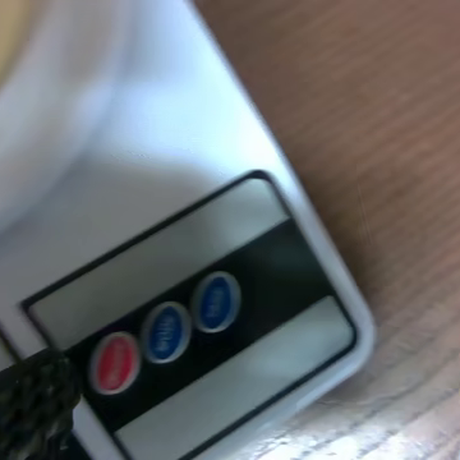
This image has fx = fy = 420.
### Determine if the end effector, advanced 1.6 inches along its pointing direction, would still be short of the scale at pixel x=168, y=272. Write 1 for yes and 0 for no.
0

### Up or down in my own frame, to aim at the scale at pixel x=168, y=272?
up

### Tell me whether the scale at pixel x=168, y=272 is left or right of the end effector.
left

